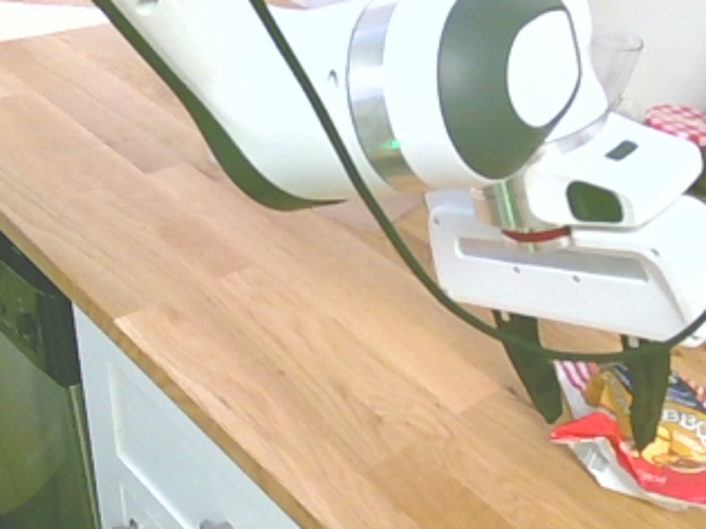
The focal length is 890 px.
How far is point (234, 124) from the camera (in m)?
0.429
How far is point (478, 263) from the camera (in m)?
0.571
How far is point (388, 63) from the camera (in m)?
0.377
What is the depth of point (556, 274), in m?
0.523
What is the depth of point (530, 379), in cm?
60.7
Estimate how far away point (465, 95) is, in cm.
36.6
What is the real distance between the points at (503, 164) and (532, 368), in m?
0.236
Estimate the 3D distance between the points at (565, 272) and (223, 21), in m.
0.239
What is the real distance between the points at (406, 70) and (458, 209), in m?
0.195
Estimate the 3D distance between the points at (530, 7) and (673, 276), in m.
0.160
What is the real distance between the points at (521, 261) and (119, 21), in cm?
27.2
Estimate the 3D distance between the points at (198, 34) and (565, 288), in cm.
25.5
